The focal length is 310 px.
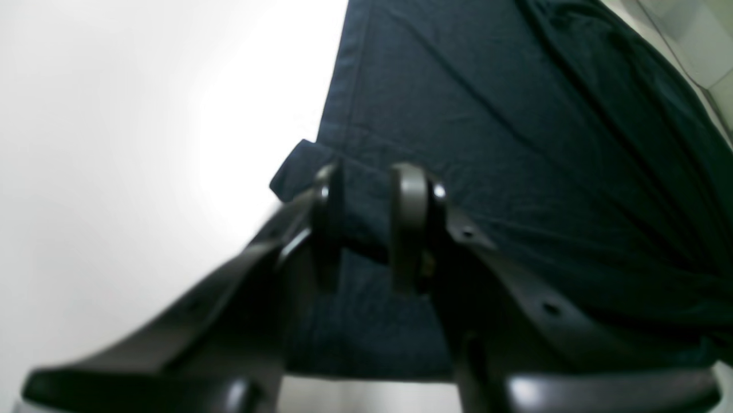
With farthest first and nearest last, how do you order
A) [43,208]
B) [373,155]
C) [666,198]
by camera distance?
[666,198], [373,155], [43,208]

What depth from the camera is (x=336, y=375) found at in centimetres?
14.9

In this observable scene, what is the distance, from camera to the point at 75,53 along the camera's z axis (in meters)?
0.18

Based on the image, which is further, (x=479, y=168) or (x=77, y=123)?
(x=479, y=168)

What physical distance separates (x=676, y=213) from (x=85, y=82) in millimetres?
477

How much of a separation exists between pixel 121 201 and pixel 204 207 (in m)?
0.04

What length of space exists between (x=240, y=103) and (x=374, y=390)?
0.18 m

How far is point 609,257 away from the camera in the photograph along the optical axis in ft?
0.80

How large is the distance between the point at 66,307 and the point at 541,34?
468mm

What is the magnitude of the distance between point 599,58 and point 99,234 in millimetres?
519

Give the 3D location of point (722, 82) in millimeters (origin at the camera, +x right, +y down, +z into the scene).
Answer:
(575, -208, 496)

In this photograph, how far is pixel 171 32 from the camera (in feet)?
0.67

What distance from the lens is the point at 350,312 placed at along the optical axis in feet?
0.53

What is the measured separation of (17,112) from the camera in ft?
0.50

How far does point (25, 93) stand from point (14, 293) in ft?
0.35

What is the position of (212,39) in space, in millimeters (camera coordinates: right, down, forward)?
(-109, -116, 211)

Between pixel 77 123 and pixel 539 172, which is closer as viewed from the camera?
pixel 77 123

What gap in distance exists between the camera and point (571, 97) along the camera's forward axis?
32.4cm

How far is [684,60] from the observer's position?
1.739ft

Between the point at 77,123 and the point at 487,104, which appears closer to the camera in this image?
the point at 77,123

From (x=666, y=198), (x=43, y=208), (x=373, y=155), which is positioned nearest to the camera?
(x=43, y=208)

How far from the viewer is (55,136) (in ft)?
0.50

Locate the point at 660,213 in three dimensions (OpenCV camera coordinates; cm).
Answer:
(27.1, 0.3, 28.9)
